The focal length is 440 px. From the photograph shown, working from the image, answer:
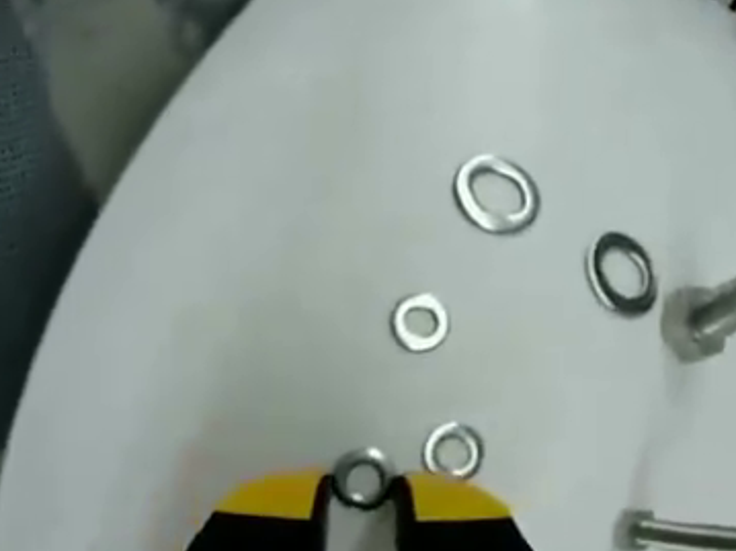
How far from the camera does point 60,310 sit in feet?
0.45

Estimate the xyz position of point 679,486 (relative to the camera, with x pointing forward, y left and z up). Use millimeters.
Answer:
(121, -122, -79)

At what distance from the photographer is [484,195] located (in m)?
0.16

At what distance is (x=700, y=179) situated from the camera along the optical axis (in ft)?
0.59

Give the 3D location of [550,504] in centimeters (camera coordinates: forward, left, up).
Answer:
(12.0, -6.1, -7.4)

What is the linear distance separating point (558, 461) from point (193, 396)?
0.400 ft

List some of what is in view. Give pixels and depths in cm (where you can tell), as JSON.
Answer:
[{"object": "tabletop", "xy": [351, 56], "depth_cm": 19.4}, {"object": "small washer", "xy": [343, 480], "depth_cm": 12.1}, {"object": "small bolt", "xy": [691, 535]}]

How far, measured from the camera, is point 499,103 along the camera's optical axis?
0.19 metres

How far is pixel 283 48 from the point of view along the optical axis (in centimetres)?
19.6

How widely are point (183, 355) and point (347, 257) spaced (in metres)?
0.07

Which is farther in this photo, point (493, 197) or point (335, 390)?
point (493, 197)

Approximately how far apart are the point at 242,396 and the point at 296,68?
149 millimetres

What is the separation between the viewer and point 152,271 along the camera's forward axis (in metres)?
0.14

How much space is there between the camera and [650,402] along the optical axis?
134mm

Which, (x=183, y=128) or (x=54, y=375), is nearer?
(x=54, y=375)

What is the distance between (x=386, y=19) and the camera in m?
0.21

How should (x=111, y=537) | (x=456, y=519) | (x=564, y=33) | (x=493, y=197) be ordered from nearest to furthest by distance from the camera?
1. (x=456, y=519)
2. (x=111, y=537)
3. (x=493, y=197)
4. (x=564, y=33)

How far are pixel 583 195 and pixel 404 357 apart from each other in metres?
0.10
